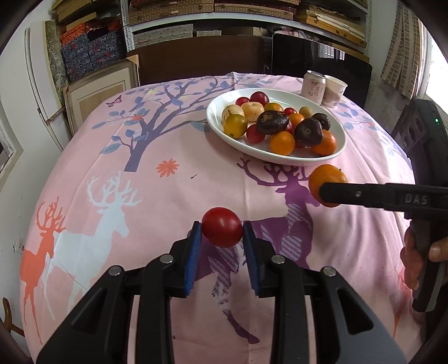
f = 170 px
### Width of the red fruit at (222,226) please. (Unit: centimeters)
3.3

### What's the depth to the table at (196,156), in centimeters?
24.9

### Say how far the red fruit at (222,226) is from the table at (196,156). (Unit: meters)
0.155

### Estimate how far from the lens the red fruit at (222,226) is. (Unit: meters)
0.117

